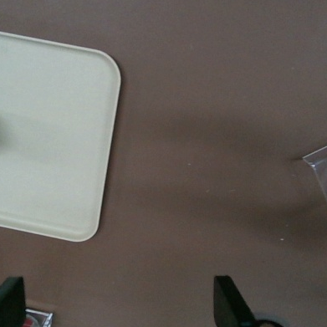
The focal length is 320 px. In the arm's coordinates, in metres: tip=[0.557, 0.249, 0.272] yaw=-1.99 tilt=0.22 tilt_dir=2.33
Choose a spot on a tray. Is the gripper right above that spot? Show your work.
Tray: at (53, 176)
Where the gripper would land: (152, 137)
Gap right in the image ≈ -0.139 m
Gap up in the image ≈ -0.054 m
Image right, in the arm's axes = (cos(yaw), sin(yaw)) = (cos(-1.99), sin(-1.99)) = (-0.407, -0.913)
Image up, in the arm's axes = (-sin(yaw), cos(yaw)) = (0.913, -0.407)
Move = gap right · image right + gap up · image up = -0.139 · (-0.407, -0.913) + (-0.054) · (0.913, -0.407) = (0.007, 0.149) m
Target = tip + move = (0.557, 0.249) + (0.007, 0.149) = (0.564, 0.398) m
Length of the move = √(0.007² + 0.149²) = 0.149 m
Lined up (within 0.02 m)? 0.149 ≥ 0.02, so no
